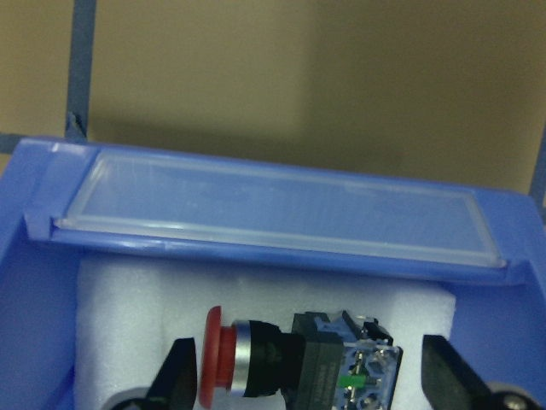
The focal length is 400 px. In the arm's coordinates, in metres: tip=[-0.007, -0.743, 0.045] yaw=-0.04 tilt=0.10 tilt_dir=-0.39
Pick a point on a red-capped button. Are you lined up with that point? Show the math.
Red-capped button: at (290, 367)
Where the gripper would land: (306, 348)
Gap right in the picture ≈ -0.008 m
Gap up in the picture ≈ -0.004 m
Picture right, in the arm's axes = (cos(yaw), sin(yaw)) = (cos(-0.04), sin(-0.04)) = (0.999, -0.040)
Picture up, in the arm's axes = (-sin(yaw), cos(yaw)) = (0.040, 0.999)
Move = gap right × picture right + gap up × picture up = -0.008 × (0.999, -0.040) + (-0.004) × (0.040, 0.999) = (-0.008, -0.004) m
New position = tip + move = (-0.007, -0.743) + (-0.008, -0.004) = (-0.015, -0.747) m
Length of the move = √((-0.008)² + (-0.004)²) = 0.009 m
Lined up (within 0.02 m)? 0.009 < 0.02, so yes
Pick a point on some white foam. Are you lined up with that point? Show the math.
White foam: at (128, 300)
Where the gripper would land: (306, 348)
Gap right in the picture ≈ -0.076 m
Gap up in the picture ≈ 0.016 m
Picture right, in the arm's axes = (cos(yaw), sin(yaw)) = (cos(-0.04), sin(-0.04)) = (0.999, -0.040)
Picture up, in the arm's axes = (-sin(yaw), cos(yaw)) = (0.040, 0.999)
Move = gap right × picture right + gap up × picture up = -0.076 × (0.999, -0.040) + 0.016 × (0.040, 0.999) = (-0.075, 0.019) m
New position = tip + move = (-0.007, -0.743) + (-0.075, 0.019) = (-0.082, -0.724) m
Length of the move = √((-0.075)² + 0.019²) = 0.077 m
Lined up (within 0.02 m)? 0.077 ≥ 0.02, so no
